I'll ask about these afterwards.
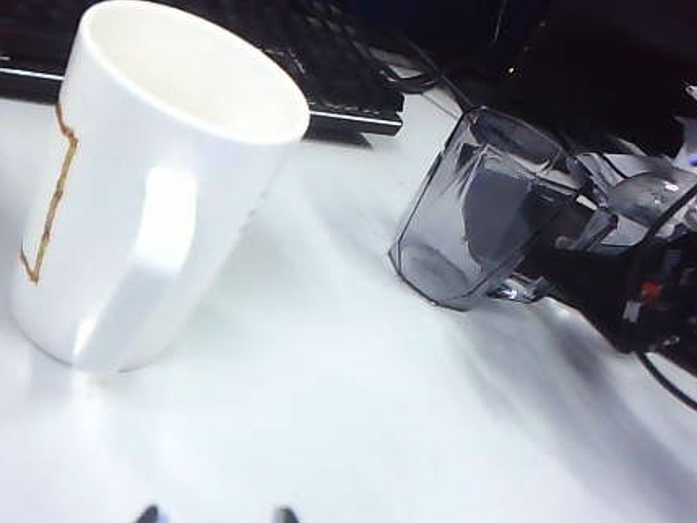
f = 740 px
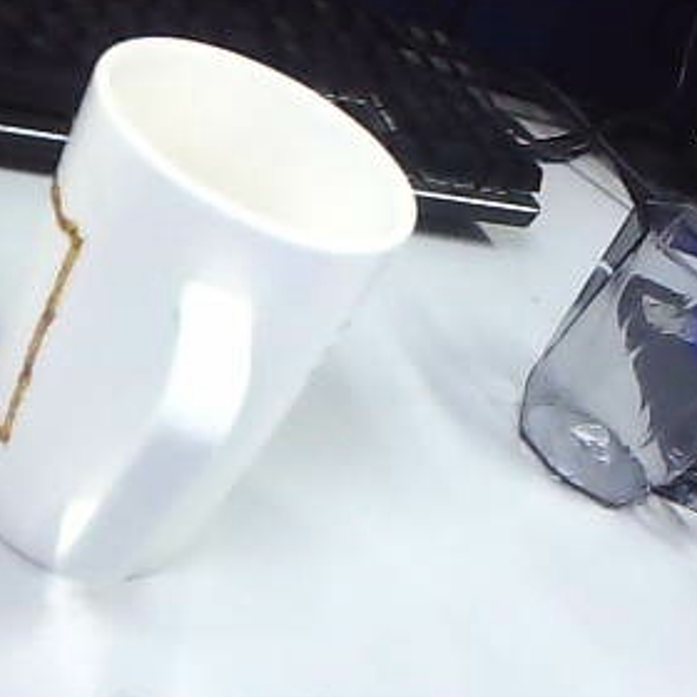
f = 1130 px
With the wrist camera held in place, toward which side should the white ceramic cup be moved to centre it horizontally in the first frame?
Right
